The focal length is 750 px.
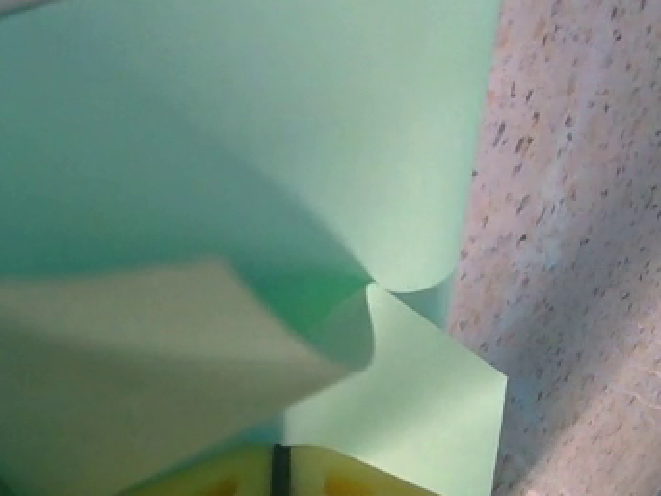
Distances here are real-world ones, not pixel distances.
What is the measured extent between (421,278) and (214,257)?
1.61 inches

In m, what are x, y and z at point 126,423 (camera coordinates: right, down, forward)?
(-0.021, 0.018, 0.075)

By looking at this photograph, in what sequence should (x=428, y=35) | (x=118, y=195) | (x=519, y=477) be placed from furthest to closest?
(x=519, y=477)
(x=428, y=35)
(x=118, y=195)

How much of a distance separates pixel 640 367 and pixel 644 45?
14.6 cm

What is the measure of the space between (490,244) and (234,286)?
0.057 meters

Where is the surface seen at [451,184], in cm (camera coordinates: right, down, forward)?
(1.6, -0.8, 9.9)

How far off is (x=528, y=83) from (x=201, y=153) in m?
0.060

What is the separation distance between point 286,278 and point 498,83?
0.041 m

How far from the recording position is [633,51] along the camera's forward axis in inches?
5.21

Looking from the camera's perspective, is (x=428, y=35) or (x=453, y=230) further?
(x=453, y=230)

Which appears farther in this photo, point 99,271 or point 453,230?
point 453,230

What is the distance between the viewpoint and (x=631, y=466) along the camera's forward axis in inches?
12.78

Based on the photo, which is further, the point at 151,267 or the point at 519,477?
the point at 519,477

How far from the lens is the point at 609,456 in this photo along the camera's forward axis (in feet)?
0.906

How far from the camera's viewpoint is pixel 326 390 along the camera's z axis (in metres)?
0.096

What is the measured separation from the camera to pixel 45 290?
59 mm

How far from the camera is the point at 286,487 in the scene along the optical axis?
78 millimetres

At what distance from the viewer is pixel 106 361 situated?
6.8cm

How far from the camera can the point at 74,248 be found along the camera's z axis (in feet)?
0.193

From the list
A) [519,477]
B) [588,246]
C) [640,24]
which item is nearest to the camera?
[640,24]

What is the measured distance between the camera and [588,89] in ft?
0.408

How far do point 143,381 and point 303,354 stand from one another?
0.022 metres

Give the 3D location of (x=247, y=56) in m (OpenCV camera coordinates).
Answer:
(-0.007, -0.016, 0.063)
